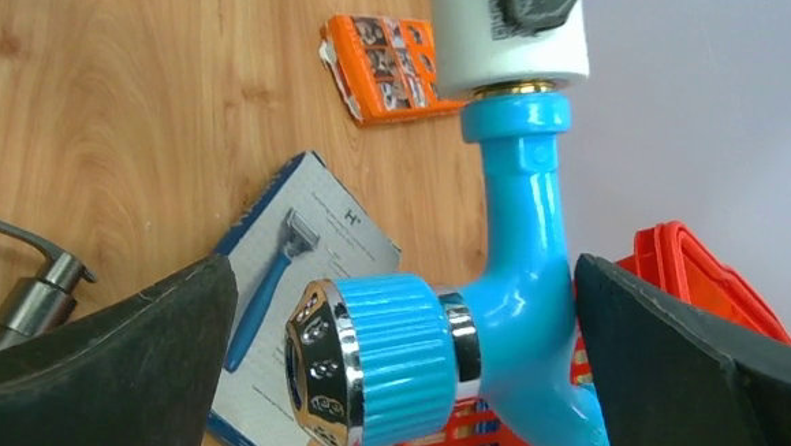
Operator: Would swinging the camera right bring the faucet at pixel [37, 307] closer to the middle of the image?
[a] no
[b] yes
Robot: a
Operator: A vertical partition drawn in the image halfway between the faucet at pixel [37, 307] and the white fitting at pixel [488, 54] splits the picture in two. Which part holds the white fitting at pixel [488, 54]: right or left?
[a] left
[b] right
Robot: b
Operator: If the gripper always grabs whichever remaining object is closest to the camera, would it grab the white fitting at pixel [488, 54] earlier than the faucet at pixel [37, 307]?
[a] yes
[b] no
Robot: a
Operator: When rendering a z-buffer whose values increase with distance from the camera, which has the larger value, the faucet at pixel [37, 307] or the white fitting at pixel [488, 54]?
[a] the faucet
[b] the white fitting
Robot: a
